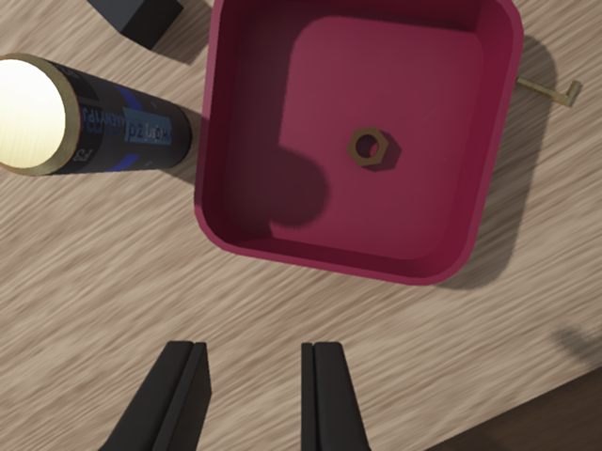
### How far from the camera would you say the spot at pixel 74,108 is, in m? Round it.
The camera is 0.16 m from the spot at pixel 74,108.

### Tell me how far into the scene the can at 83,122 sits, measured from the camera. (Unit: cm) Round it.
Maybe 17 cm.

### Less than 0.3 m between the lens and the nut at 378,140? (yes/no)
Yes.

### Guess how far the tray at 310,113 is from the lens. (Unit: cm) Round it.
Depth: 28 cm.

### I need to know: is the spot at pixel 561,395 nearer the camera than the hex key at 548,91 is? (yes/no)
No.

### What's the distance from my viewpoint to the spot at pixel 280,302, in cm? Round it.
The depth is 31 cm.

